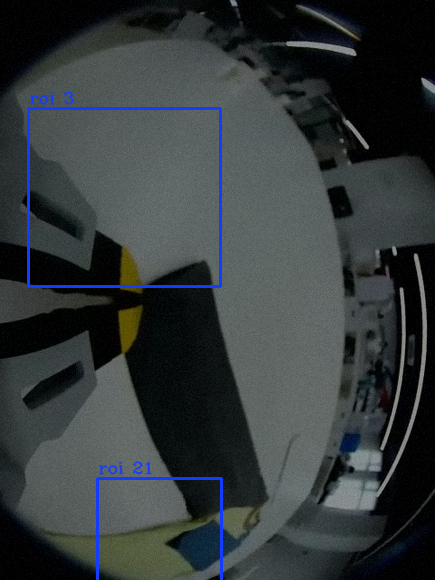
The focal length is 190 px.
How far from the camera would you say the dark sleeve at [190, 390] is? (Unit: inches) ~5.7 inches
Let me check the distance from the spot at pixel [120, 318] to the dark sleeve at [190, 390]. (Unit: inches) ~3.6 inches
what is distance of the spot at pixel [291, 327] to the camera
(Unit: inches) ~12.2 inches
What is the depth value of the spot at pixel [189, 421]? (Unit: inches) ~5.5 inches
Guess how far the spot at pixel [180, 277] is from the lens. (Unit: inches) ~5.8 inches
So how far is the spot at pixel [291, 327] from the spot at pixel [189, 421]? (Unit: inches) ~9.1 inches
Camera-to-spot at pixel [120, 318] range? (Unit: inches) ~3.4 inches
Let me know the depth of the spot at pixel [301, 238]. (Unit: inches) ~15.7 inches
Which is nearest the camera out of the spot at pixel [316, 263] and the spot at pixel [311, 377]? The spot at pixel [311, 377]
